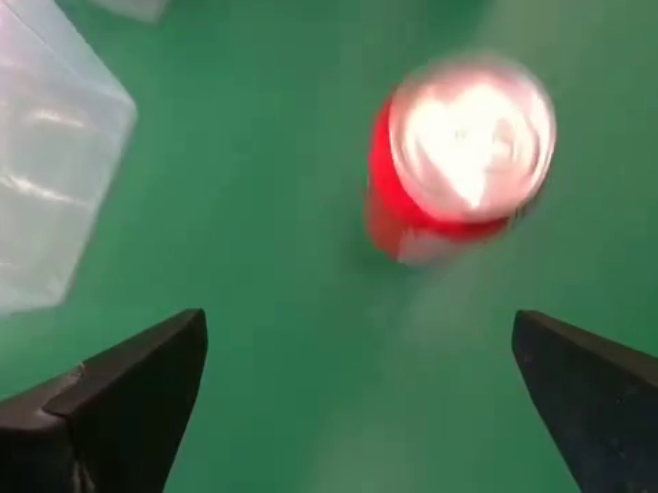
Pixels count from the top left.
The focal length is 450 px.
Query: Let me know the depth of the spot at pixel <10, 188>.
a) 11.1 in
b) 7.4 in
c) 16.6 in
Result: a
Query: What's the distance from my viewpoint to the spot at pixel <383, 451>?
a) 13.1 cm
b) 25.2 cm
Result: b
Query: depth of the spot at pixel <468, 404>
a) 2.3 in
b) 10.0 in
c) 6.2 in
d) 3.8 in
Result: b
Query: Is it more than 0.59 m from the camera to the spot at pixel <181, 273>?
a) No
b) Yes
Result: a
